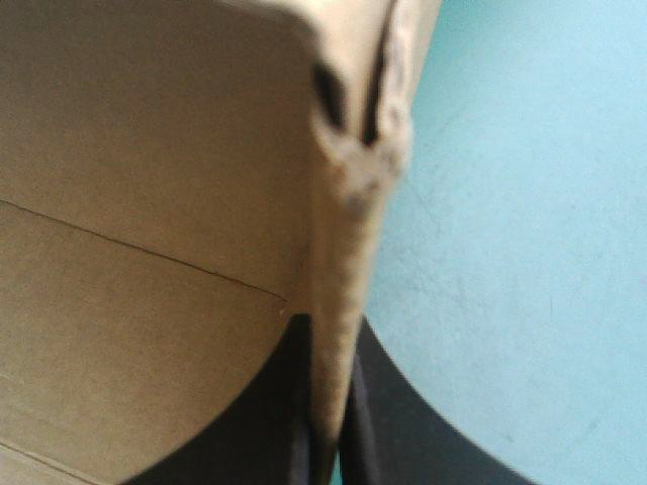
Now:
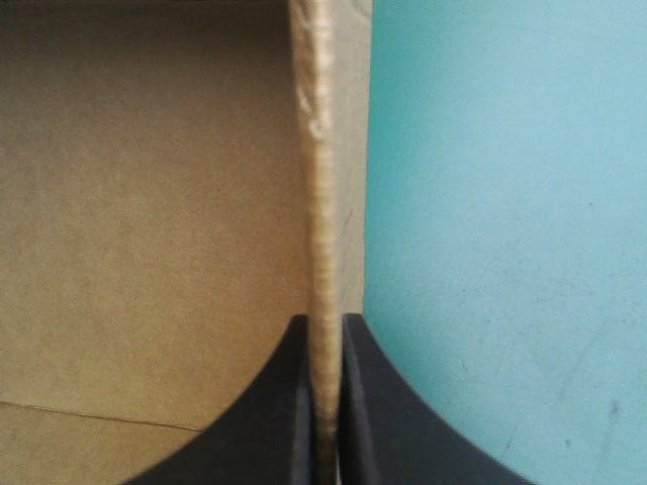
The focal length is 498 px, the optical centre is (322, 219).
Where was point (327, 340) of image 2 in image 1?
moved
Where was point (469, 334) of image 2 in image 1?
[561, 255]
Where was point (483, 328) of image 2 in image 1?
[583, 252]
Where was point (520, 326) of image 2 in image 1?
[637, 263]
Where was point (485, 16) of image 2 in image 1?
out of view
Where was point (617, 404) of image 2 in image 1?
out of view
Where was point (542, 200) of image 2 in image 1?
out of view
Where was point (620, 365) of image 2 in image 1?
out of view
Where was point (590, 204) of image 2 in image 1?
out of view
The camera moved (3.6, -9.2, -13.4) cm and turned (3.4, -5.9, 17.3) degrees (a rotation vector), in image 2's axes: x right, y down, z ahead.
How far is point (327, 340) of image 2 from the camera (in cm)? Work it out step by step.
In image 1: it moved, so can't triangulate
Estimated depth ≈ 9.5 cm
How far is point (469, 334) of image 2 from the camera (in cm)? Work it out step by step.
In image 1: (561, 255)
Lens distortion: small
With the camera's turn undone = (561, 255) rotated by (-3.4, 5.9, -17.3) degrees = (632, 202)
Shift in x = 632 − 469 = 163 px
Pixels from centre = 632 − 322 = 310 px
Depth = (focal length × move right − pixels from centre × move ahead) / shift = (498 × 3.6 − 310 × (-13.4)) / 163 = (1792.8 − (-4154)) / 163 = 5946.8 / 163 = 36.5 cm
